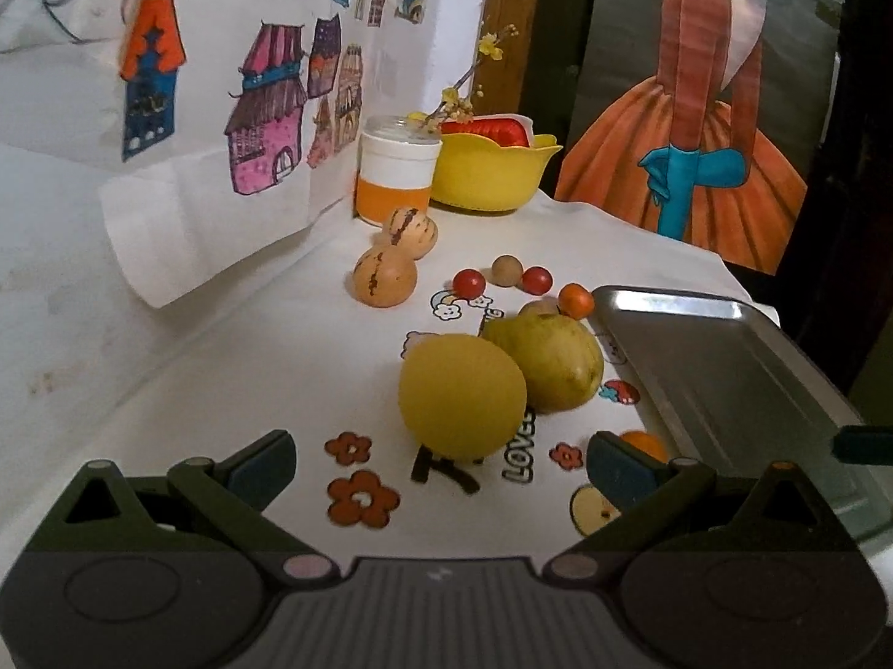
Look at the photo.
(1) If the camera wanted to lean toward the silver metal tray at <742, 401>, which way would it lean, left or right?
Solution: Right
(2) Suppose someone stood far beyond both objects, looking straight back toward the camera. Which would be farther from them, the yellow-green pear-shaped fruit at <558, 357> or the small orange fruit at <575, 301>?
Solution: The yellow-green pear-shaped fruit
(3) If the goal is to get the silver metal tray at <742, 401> nearer the photo's vertical midline, should I tap its right or left side?
Solution: Right
